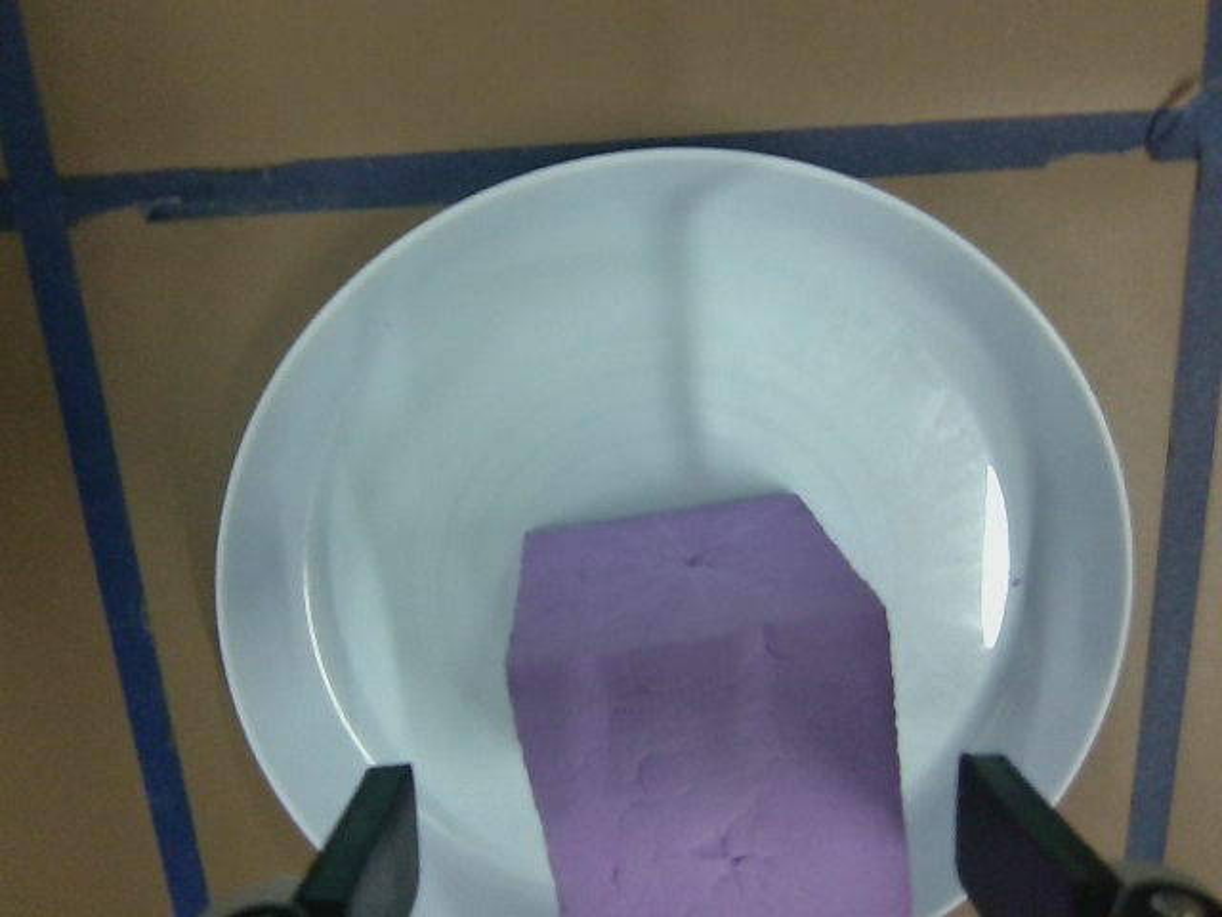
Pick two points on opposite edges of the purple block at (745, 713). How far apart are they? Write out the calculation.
Real size: about 5.9 cm
Edges: (518, 732), (891, 702)
Size in pixels = sqrt((891 - 518)^2 + (732 - 702)^2) = 374 px
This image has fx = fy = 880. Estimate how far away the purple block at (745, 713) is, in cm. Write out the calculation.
Distance = focal length * real size / size in pixels = 880 * 5.9 / 374 = 13.9 cm
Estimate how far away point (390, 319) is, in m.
0.18
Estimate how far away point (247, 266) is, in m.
0.18
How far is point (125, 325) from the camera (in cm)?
18.5
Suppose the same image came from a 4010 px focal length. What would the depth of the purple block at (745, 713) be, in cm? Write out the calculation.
Distance = focal length * real size / size in pixels = 4010 * 5.9 / 374 = 63.3 cm
